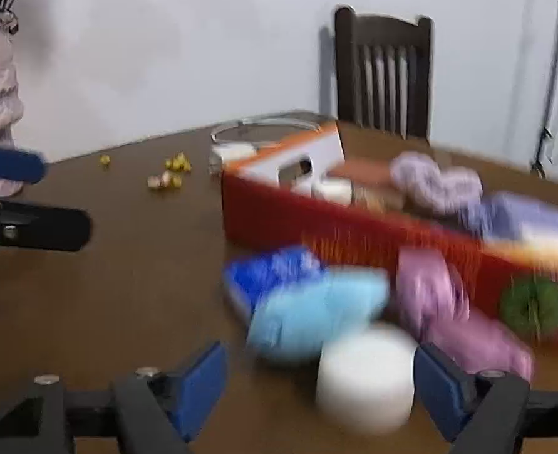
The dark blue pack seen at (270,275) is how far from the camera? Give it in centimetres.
34.6 cm
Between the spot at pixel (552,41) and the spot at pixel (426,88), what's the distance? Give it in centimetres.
91.8 cm
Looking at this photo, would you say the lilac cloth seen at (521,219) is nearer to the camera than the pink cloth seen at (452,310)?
nope
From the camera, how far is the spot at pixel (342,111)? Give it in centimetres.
99.3 cm
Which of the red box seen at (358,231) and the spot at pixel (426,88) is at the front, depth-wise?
the red box seen at (358,231)
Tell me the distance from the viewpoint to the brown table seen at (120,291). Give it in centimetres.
36.8 cm
